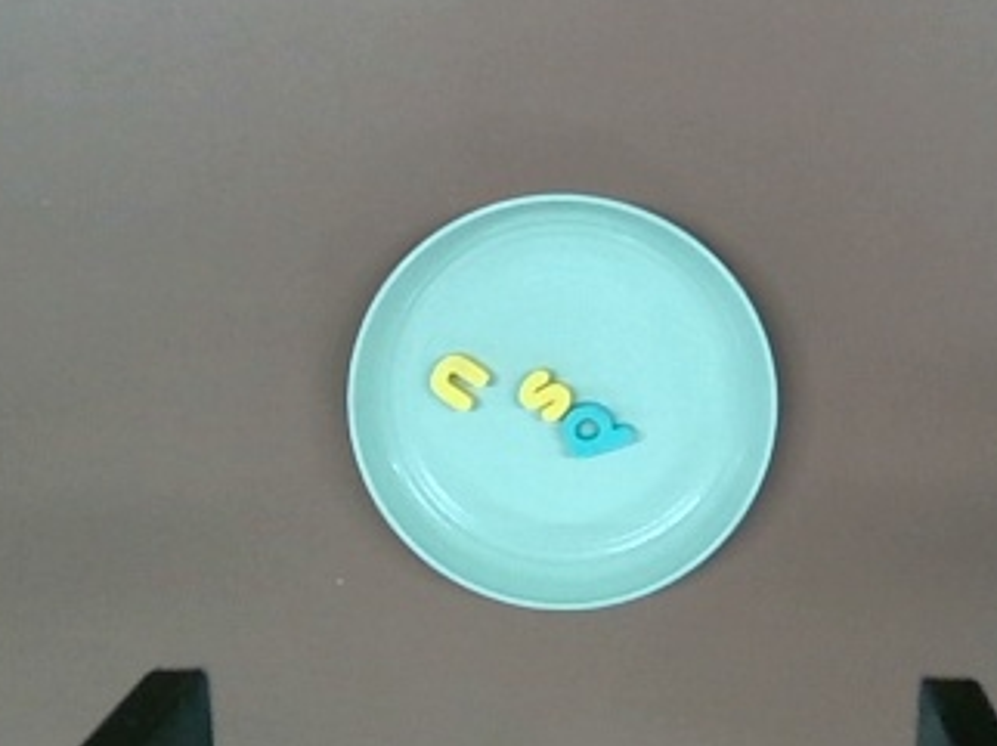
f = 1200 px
how far r the fingers from the blue plate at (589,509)
[metres] Return JSON. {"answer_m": 0.424}
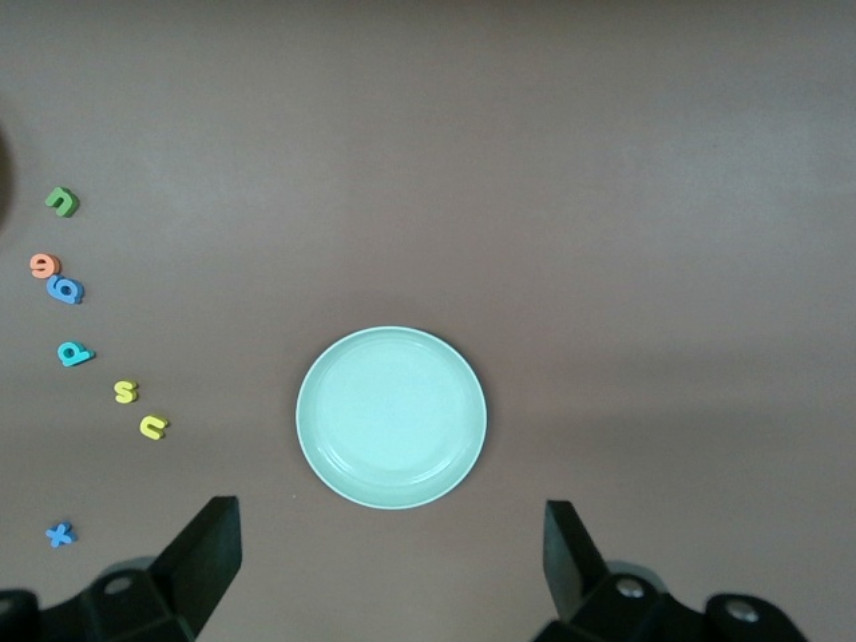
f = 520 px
how far r the fingers from the blue plate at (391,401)
[metres] Return JSON. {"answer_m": 0.396}
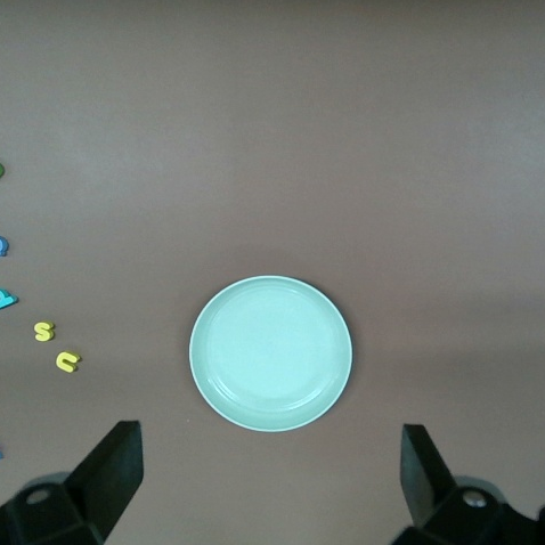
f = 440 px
how far r the fingers from the blue plate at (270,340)
[metres] Return JSON. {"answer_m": 0.395}
